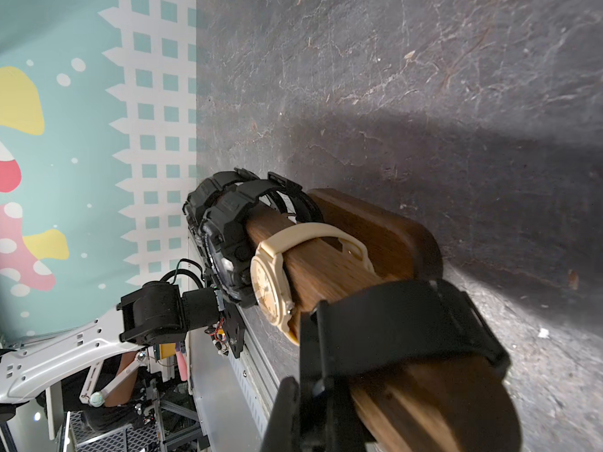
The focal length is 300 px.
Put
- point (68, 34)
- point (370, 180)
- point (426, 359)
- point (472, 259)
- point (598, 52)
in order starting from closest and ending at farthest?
1. point (426, 359)
2. point (598, 52)
3. point (472, 259)
4. point (370, 180)
5. point (68, 34)

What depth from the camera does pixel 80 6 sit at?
0.54 metres

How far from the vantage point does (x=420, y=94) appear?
166mm

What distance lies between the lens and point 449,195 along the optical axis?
0.511ft

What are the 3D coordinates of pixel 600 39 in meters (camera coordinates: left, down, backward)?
(-0.106, -0.061, -0.104)

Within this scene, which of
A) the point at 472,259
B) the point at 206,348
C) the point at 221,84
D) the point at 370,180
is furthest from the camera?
the point at 206,348

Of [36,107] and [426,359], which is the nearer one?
[426,359]

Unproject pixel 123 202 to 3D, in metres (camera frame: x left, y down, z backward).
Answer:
(0.409, -0.051, -0.688)

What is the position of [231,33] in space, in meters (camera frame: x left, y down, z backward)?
(0.095, -0.245, -0.410)

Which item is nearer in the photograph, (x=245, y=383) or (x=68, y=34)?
(x=245, y=383)

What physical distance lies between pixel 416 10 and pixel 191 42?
61.5 centimetres

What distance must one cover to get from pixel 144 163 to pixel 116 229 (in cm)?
16.3

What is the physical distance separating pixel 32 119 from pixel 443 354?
755 millimetres

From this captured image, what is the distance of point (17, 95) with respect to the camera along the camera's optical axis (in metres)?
0.54

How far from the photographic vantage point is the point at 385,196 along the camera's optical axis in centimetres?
19.4

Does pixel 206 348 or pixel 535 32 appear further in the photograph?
pixel 206 348

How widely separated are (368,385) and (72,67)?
72.7 cm

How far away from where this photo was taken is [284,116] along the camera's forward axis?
300 millimetres

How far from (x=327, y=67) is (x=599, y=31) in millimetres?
165

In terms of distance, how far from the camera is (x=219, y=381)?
0.62 m

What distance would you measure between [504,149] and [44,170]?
0.76 m

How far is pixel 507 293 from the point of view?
0.442 feet

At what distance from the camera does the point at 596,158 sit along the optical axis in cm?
10.7
